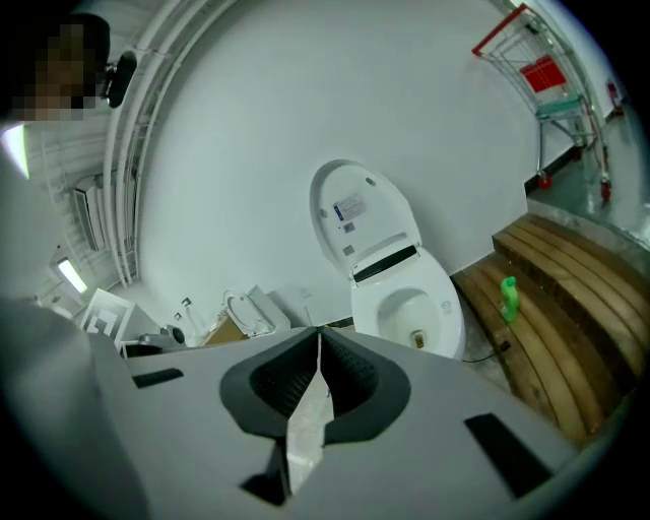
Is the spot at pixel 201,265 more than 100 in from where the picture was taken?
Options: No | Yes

No

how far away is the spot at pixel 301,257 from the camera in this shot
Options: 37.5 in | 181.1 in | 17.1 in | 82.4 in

37.5 in

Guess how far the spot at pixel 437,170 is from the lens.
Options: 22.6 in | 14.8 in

22.6 in

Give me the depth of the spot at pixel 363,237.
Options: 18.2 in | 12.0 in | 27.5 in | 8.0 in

27.5 in

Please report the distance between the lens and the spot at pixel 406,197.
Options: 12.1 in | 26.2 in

26.2 in

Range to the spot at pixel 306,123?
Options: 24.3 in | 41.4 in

24.3 in

